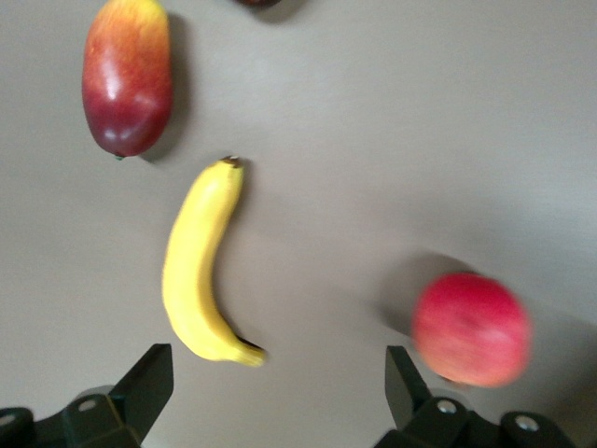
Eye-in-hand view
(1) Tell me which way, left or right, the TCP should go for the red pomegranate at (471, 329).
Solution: Right, no doubt.
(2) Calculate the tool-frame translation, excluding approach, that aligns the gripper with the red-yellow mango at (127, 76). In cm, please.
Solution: It's 11.7 cm to the left and 16.4 cm up in the gripper's frame.
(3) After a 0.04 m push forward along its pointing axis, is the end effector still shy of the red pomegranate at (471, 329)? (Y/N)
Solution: Y
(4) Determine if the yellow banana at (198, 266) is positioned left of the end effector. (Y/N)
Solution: Y
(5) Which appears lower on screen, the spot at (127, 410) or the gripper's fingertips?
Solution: In the picture, the spot at (127, 410) appears lower than the gripper's fingertips.
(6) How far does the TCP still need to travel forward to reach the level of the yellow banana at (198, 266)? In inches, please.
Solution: About 5.6 in along the axis.
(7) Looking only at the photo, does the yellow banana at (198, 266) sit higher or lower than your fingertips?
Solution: In the photo, the yellow banana at (198, 266) appears higher than the fingertips.
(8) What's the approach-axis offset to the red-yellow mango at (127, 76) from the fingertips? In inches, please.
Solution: 4.4 in or so.
